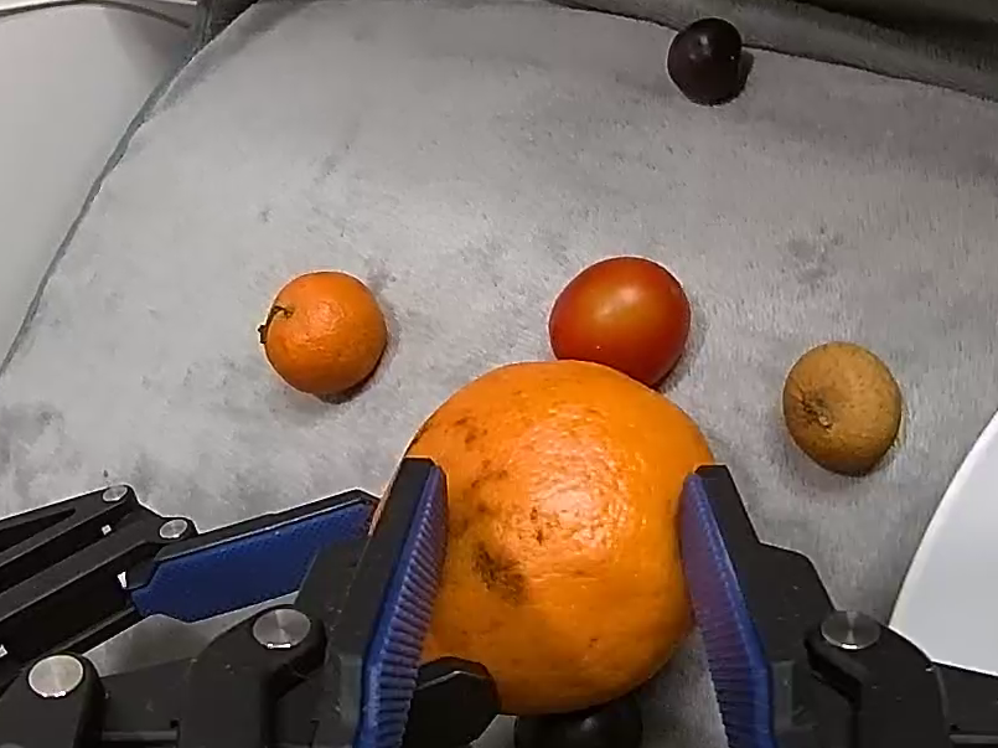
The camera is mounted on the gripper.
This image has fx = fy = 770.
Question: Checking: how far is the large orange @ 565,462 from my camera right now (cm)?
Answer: Roughly 12.6 cm.

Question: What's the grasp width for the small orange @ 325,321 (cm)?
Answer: Probably around 3.5 cm.

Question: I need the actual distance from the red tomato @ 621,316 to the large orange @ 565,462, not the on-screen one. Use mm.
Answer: roughly 52 mm

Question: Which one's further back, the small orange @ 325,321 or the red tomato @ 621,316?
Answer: Probably the small orange.

